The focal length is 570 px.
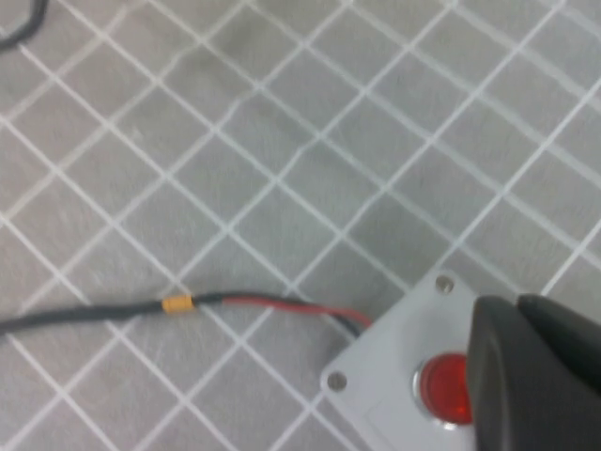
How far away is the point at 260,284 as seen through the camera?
289 mm

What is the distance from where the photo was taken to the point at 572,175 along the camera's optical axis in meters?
0.29

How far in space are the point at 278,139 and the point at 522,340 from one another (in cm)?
23.5

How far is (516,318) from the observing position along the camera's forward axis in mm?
101

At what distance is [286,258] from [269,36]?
0.443 ft

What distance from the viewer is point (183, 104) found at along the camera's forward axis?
0.32 m

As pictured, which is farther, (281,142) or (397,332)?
(281,142)

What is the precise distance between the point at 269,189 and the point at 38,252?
0.13 metres

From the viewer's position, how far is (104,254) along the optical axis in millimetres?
300

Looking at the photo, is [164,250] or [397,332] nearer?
[397,332]

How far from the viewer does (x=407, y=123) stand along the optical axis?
12.22 inches

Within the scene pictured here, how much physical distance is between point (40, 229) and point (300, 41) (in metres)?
0.18

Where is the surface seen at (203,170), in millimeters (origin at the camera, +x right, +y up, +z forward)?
(-49, 34, 310)

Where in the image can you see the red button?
[443, 390]

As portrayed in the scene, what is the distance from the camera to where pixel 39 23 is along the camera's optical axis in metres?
0.34

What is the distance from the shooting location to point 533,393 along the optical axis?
7.7 centimetres

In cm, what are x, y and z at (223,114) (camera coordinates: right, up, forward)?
(-3.9, 6.6, 32.0)

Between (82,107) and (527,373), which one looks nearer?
(527,373)
